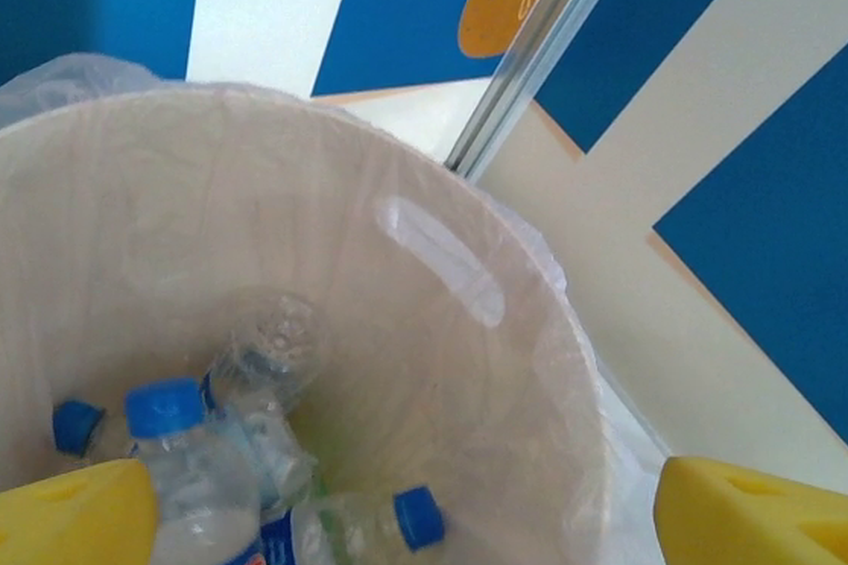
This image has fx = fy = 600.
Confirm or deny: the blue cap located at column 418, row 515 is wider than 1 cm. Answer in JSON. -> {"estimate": true}
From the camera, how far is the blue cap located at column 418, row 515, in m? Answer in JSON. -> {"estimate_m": 0.308}
